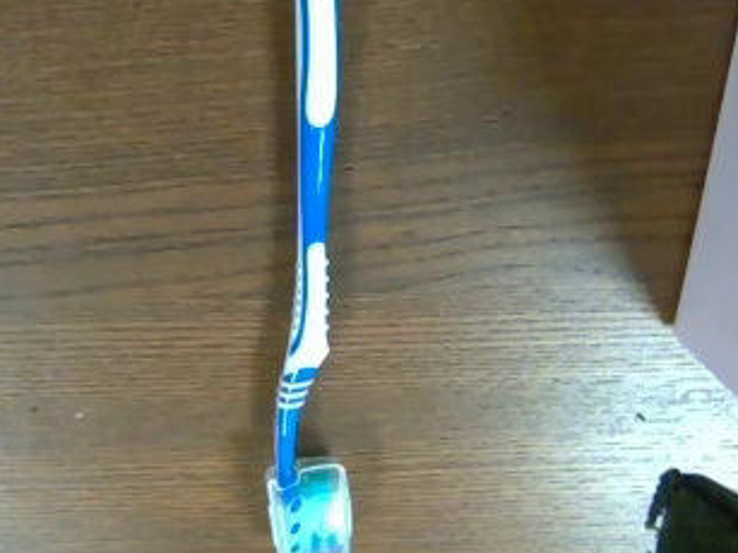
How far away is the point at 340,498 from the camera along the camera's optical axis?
0.238 m

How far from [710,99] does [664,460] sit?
115mm

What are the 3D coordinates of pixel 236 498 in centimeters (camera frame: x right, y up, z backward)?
(-4.2, -7.0, -24.7)

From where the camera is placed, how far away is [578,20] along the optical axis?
0.650 ft

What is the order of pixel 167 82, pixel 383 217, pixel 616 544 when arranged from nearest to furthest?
pixel 167 82 < pixel 383 217 < pixel 616 544

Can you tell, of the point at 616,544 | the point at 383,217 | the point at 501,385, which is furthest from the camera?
the point at 616,544

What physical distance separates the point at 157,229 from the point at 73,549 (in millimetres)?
116

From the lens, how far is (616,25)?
0.656ft

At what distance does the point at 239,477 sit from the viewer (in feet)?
0.800

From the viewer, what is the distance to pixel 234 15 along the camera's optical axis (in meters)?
0.186

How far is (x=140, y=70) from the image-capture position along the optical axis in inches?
7.43

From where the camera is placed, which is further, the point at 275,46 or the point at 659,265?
the point at 659,265

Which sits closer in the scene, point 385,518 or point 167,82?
point 167,82

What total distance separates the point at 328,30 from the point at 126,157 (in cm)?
6.2

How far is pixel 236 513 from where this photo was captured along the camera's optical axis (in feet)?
0.819

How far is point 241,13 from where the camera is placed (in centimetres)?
18.6

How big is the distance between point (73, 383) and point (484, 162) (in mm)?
133

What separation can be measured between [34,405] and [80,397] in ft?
0.046

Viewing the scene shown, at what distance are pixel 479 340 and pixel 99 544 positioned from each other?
13.8 cm

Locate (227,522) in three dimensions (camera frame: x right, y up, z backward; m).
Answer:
(-0.046, -0.079, -0.251)

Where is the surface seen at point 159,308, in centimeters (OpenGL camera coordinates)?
(-5.9, -0.9, -21.6)

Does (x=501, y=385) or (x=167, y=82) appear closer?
(x=167, y=82)

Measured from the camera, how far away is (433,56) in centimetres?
19.7
